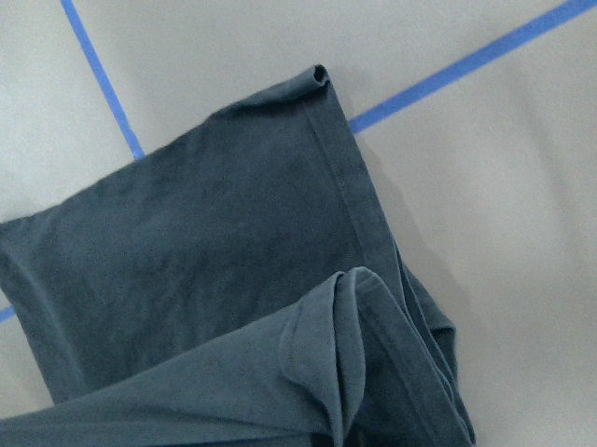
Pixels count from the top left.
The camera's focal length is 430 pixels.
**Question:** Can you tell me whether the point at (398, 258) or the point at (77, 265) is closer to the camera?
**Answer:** The point at (398, 258), it seems.

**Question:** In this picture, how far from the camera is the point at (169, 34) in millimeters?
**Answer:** Estimated at 315 millimeters.

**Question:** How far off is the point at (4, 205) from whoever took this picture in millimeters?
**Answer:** Maybe 387 millimeters.

